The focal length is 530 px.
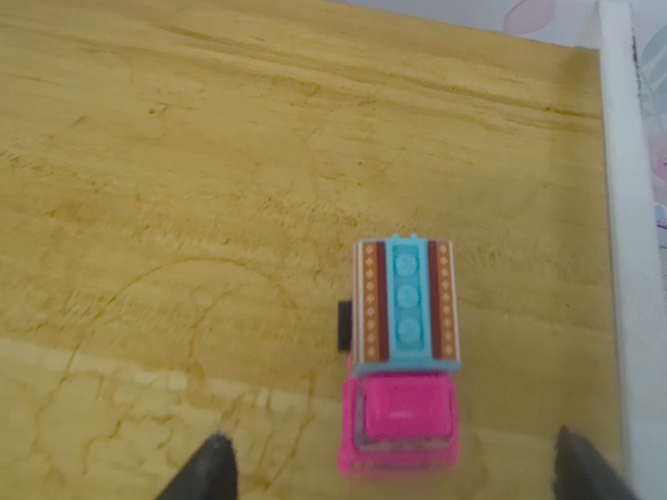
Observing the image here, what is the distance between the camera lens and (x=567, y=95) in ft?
0.610

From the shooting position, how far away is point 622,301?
0.133 m

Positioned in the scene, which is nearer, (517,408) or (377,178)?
(517,408)

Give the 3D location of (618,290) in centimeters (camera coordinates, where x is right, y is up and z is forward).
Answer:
(7.6, -1.0, 13.6)

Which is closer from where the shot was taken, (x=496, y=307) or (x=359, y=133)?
(x=496, y=307)

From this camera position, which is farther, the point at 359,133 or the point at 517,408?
the point at 359,133

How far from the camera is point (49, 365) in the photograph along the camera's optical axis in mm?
157

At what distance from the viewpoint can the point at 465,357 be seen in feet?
0.508

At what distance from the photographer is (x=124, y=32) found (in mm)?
197

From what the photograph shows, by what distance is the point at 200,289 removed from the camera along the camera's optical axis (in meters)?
0.164

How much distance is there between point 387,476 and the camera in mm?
146

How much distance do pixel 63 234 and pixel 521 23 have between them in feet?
1.187

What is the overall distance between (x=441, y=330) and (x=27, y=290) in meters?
0.118

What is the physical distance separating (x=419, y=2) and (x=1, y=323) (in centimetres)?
36.7

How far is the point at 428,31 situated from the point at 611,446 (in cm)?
14.6

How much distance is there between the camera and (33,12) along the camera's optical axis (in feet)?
0.660

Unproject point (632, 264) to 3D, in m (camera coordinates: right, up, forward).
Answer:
(0.081, -0.004, 0.136)
